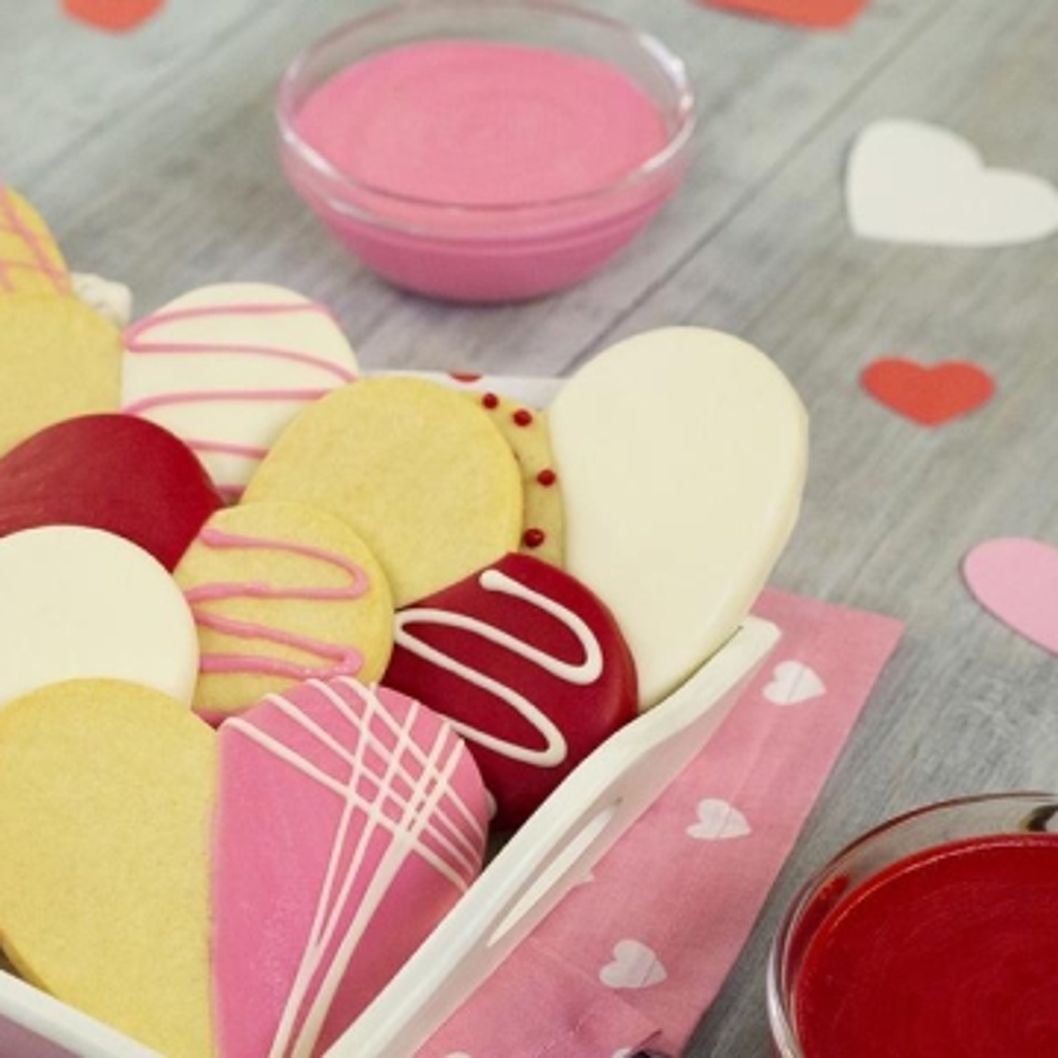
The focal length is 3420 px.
From where this photo was taken, how far away is the plain cream-colored cookie @ (404, 480)? No need to be exact.
=> Approximately 580 millimeters
